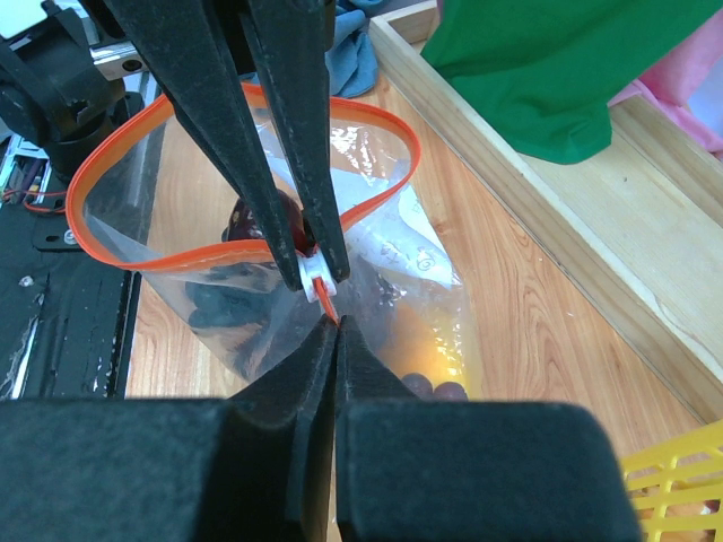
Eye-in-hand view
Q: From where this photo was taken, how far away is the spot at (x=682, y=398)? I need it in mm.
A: about 406 millimetres
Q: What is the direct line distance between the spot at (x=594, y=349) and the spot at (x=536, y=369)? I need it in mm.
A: about 69 millimetres
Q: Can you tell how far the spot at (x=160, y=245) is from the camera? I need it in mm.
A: about 410 millimetres
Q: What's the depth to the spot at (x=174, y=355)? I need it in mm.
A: about 366 millimetres
